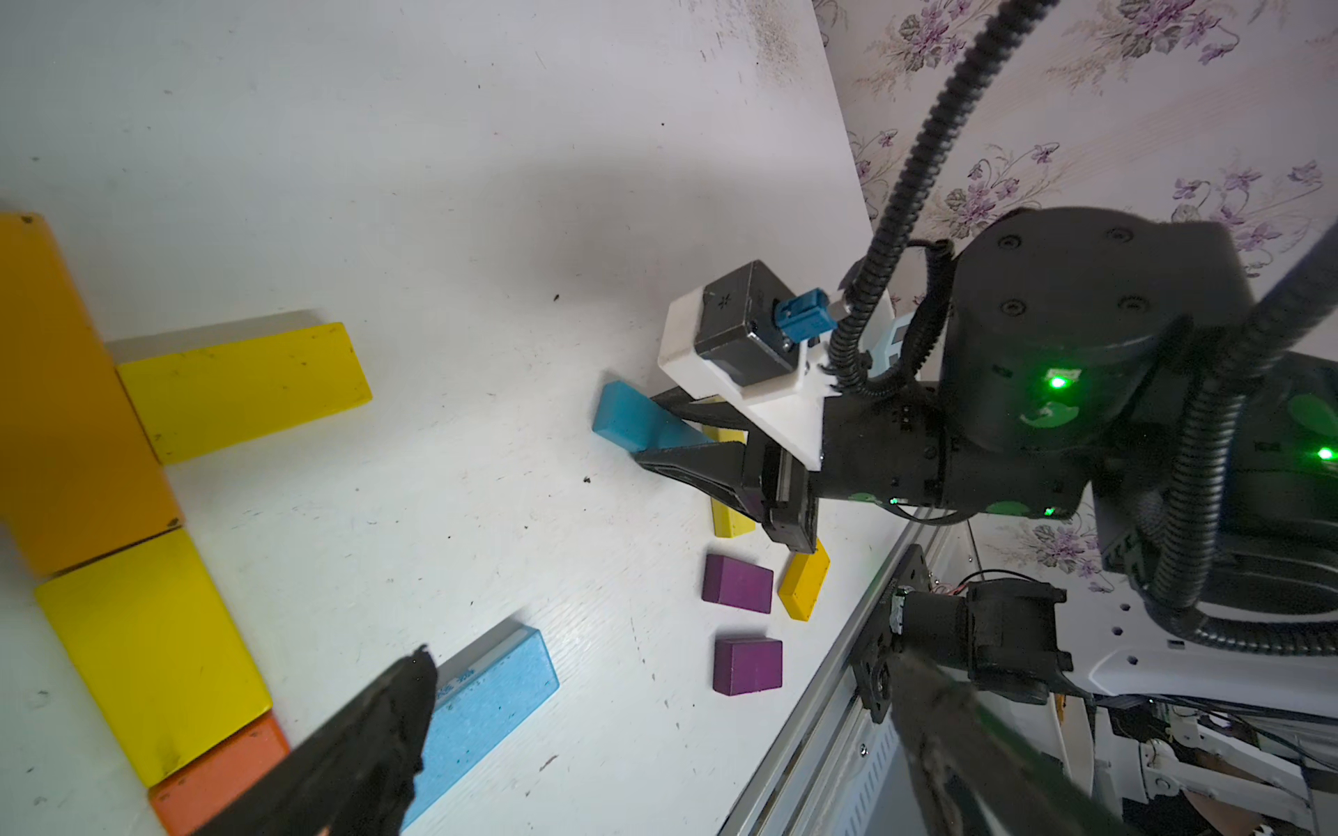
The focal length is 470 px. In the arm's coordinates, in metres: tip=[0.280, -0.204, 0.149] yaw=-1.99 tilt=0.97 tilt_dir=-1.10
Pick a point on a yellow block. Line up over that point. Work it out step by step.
Yellow block: at (136, 614)
Going straight down, the gripper lands at: (431, 600)
Offset right in the image ~ -0.085 m
Offset up in the image ~ 0.006 m (as if seen from straight overhead; perspective puts the point's pixel below the landing spot)
Image right, in the arm's axes = (cos(yaw), sin(yaw)) = (cos(-1.99), sin(-1.99)) = (-0.407, -0.913)
Image up, in the arm's axes = (-sin(yaw), cos(yaw)) = (0.913, -0.407)
Move = offset right * image right + offset up * image up = -0.085 * (-0.407, -0.913) + 0.006 * (0.913, -0.407) = (0.040, 0.075) m
New position = tip + move = (0.280, -0.204) + (0.040, 0.075) = (0.320, -0.129) m
Distance to move = sqrt(0.040**2 + 0.075**2) = 0.085 m
Already lined up (within 0.02 m)? 0.085 >= 0.02, so no
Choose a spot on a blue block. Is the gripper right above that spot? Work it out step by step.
Blue block: at (504, 686)
Going straight down, the gripper lands at: (431, 600)
Offset right in the image ~ 0.029 m
Offset up in the image ~ -0.033 m
Image right, in the arm's axes = (cos(yaw), sin(yaw)) = (cos(-1.99), sin(-1.99)) = (-0.407, -0.913)
Image up, in the arm's axes = (-sin(yaw), cos(yaw)) = (0.913, -0.407)
Move = offset right * image right + offset up * image up = 0.029 * (-0.407, -0.913) + (-0.033) * (0.913, -0.407) = (-0.042, -0.013) m
New position = tip + move = (0.280, -0.204) + (-0.042, -0.013) = (0.238, -0.217) m
Distance to move = sqrt((-0.042)**2 + (-0.013)**2) = 0.044 m
Lined up (within 0.02 m)? 0.044 >= 0.02, so no
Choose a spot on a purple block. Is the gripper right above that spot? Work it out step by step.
Purple block: at (746, 657)
Going straight down, the gripper lands at: (431, 600)
Offset right in the image ~ 0.197 m
Offset up in the image ~ -0.050 m
Image right, in the arm's axes = (cos(yaw), sin(yaw)) = (cos(-1.99), sin(-1.99)) = (-0.407, -0.913)
Image up, in the arm's axes = (-sin(yaw), cos(yaw)) = (0.913, -0.407)
Move = offset right * image right + offset up * image up = 0.197 * (-0.407, -0.913) + (-0.050) * (0.913, -0.407) = (-0.126, -0.160) m
New position = tip + move = (0.280, -0.204) + (-0.126, -0.160) = (0.154, -0.364) m
Distance to move = sqrt((-0.126)**2 + (-0.160)**2) = 0.204 m
Lined up (within 0.02 m)? 0.204 >= 0.02, so no
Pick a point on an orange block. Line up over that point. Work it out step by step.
Orange block: at (192, 796)
Going straight down, the gripper lands at: (431, 600)
Offset right in the image ~ -0.065 m
Offset up in the image ~ -0.043 m
Image right, in the arm's axes = (cos(yaw), sin(yaw)) = (cos(-1.99), sin(-1.99)) = (-0.407, -0.913)
Image up, in the arm's axes = (-sin(yaw), cos(yaw)) = (0.913, -0.407)
Move = offset right * image right + offset up * image up = -0.065 * (-0.407, -0.913) + (-0.043) * (0.913, -0.407) = (-0.013, 0.077) m
New position = tip + move = (0.280, -0.204) + (-0.013, 0.077) = (0.267, -0.127) m
Distance to move = sqrt((-0.013)**2 + 0.077**2) = 0.078 m
Already lined up (within 0.02 m)? 0.078 >= 0.02, so no
